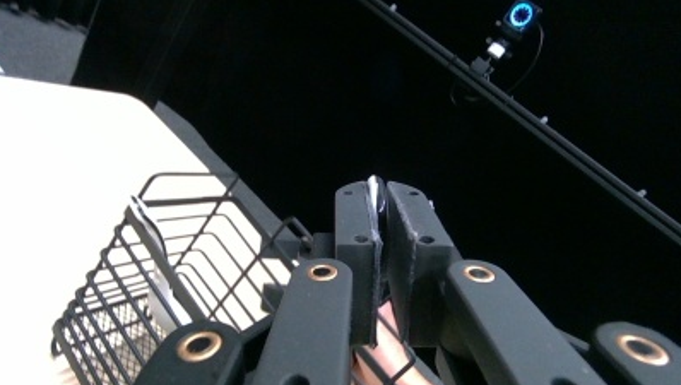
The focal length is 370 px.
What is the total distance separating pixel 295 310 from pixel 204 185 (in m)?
0.456

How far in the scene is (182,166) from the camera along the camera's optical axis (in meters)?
0.481

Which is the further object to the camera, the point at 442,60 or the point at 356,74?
the point at 356,74

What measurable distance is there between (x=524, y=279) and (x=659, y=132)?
0.533m

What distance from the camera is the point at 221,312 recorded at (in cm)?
33.9

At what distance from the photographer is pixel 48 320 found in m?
0.246

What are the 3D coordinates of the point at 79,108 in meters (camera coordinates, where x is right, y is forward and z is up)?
(-0.313, 0.445, 0.101)

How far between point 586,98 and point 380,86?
1.930ft

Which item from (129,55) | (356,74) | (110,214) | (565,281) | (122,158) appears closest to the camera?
(110,214)

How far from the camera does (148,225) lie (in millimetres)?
179

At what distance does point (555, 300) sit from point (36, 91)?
1.282m

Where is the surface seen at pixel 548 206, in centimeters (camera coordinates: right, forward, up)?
(60.7, 107.2, -4.0)

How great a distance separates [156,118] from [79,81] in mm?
1084

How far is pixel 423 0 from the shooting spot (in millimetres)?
1112

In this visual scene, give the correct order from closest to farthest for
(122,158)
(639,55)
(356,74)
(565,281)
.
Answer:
(122,158)
(639,55)
(565,281)
(356,74)

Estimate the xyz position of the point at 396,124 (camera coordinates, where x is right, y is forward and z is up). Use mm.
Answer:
(183, 1216, 225)

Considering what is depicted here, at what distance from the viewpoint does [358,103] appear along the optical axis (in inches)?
49.42

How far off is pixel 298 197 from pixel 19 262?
1.130 metres

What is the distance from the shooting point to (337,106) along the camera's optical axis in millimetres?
1287

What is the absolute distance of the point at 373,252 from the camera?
0.079 meters

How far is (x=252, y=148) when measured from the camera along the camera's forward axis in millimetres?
1440

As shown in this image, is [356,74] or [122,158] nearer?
[122,158]

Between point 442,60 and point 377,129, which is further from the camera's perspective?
point 377,129
